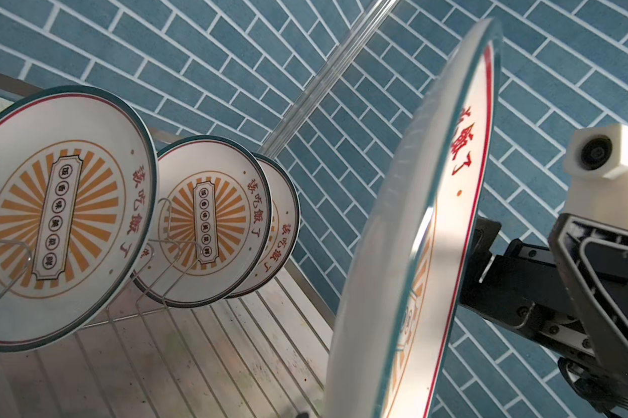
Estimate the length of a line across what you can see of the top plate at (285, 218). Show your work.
Actual size ≈ 14.6 cm
Edges: (259, 287), (280, 166)
Size in the image = √((280 - 259)² + (287 - 166)²) = 123 px
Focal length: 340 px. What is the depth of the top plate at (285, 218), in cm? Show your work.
Depth = focal length × actual size / size in the image = 340 × 14.6 / 123 = 40.4 cm
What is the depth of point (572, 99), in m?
0.597
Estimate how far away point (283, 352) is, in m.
0.489
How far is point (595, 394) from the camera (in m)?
0.190
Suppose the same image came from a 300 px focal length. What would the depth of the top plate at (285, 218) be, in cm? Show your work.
Depth = focal length × actual size / size in the image = 300 × 14.6 / 123 = 35.6 cm
